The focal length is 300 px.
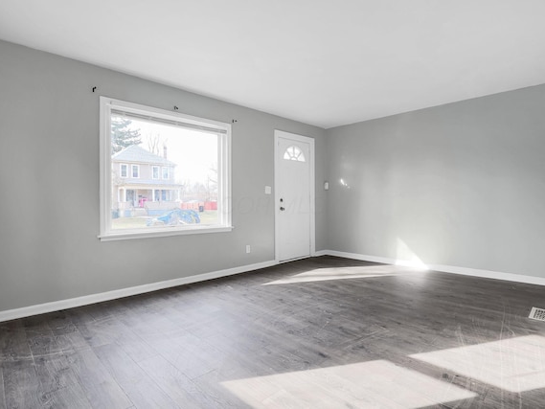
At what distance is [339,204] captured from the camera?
617cm

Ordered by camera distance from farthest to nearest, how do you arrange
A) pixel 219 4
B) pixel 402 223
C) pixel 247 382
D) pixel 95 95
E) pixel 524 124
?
pixel 402 223 > pixel 524 124 > pixel 95 95 > pixel 219 4 > pixel 247 382

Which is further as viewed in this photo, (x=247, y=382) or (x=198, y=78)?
(x=198, y=78)

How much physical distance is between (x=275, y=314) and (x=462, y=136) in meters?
3.98

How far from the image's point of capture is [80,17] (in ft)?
8.01

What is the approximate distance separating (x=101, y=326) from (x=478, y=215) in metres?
5.07

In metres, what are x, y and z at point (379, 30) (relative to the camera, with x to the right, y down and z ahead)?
(0.96, -1.56, 2.71)

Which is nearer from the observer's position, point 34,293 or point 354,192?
point 34,293

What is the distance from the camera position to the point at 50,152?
2.98 meters

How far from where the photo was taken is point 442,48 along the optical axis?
3059 mm

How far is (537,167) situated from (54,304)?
6060mm

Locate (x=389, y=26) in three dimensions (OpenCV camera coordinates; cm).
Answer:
(102, -156, 266)

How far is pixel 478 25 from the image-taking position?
105 inches

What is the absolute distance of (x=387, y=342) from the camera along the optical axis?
239 cm

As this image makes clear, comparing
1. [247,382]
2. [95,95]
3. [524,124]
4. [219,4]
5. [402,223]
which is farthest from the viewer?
[402,223]

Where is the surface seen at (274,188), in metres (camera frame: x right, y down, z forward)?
(0.03, -0.29, 5.31)

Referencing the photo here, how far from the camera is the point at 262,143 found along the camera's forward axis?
5107 mm

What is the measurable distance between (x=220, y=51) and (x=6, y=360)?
315 centimetres

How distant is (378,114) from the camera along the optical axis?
212 inches

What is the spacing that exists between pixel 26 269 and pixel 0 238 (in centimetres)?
37

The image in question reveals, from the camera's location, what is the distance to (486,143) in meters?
4.49

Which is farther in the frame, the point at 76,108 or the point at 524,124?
the point at 524,124

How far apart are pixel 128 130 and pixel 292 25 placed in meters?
2.26
